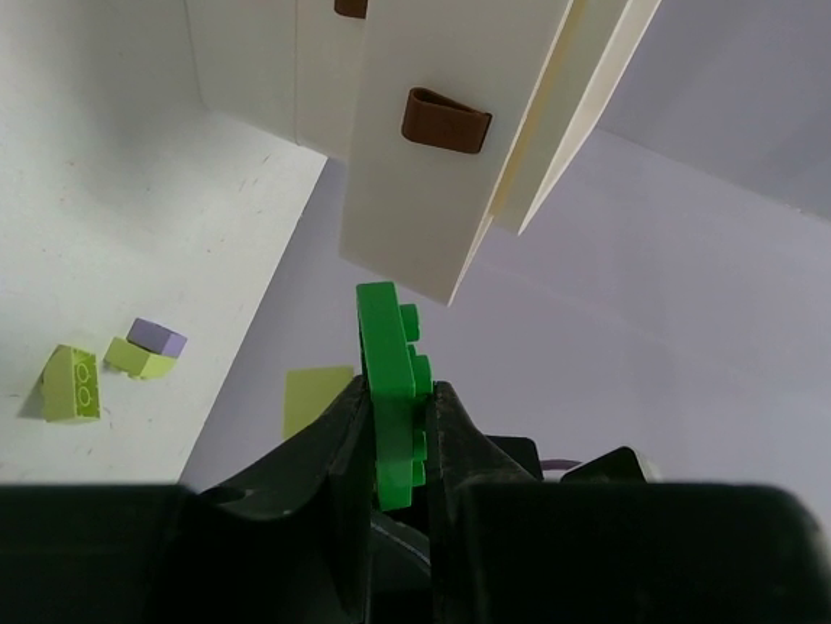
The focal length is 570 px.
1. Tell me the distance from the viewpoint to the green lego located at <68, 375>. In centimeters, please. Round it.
37 cm
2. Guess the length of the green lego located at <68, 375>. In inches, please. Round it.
2 in
